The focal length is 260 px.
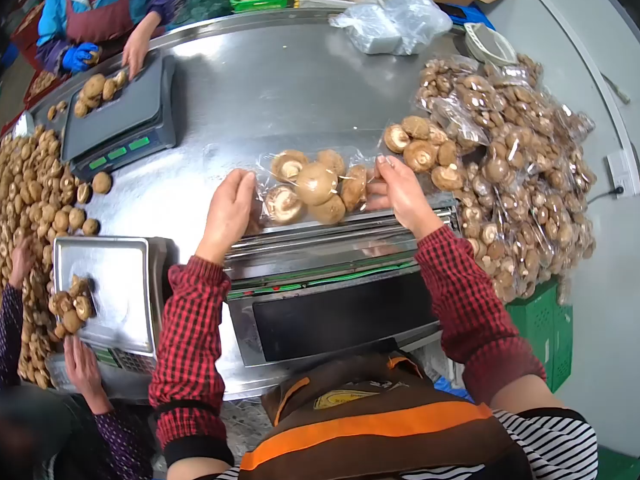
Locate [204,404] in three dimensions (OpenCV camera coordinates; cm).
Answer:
(-16.0, 22.2, 27.9)

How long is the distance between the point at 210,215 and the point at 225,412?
1.419m

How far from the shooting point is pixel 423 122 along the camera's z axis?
0.431m

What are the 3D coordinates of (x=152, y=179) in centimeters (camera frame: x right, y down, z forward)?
(-44.1, -14.9, 57.4)

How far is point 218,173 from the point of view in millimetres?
441

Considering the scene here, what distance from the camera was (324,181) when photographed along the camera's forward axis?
36.7cm

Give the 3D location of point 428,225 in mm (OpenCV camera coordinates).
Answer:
(160, -20, 364)

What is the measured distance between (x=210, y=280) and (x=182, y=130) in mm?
496

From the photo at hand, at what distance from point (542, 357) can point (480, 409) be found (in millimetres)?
1032

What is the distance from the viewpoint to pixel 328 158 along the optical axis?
0.386 metres

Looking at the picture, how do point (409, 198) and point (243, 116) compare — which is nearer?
point (409, 198)

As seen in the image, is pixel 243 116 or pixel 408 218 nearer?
pixel 408 218

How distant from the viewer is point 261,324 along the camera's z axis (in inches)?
18.56

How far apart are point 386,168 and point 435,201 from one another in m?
0.171

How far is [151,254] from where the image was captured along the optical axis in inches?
19.21

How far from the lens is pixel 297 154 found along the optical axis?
0.389m

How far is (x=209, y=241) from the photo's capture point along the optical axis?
1.114 ft

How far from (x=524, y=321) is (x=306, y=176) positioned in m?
1.019

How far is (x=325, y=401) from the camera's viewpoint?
0.302 m

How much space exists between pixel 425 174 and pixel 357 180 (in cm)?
21.6
